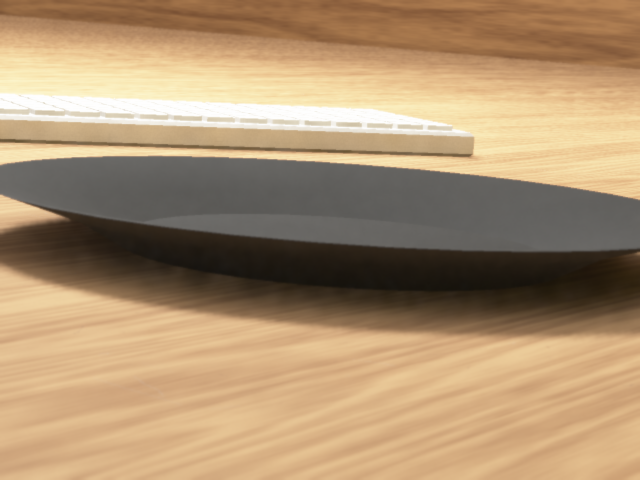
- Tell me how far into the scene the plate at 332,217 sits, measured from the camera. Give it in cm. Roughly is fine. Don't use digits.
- Seventy centimetres
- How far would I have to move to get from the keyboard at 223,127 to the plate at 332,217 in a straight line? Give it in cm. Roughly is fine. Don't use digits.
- Thirty-one centimetres
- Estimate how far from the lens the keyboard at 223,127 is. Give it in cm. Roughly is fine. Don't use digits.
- One hundred one centimetres
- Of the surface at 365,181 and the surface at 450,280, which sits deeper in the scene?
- The surface at 365,181
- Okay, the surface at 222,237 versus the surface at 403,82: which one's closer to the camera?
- The surface at 222,237
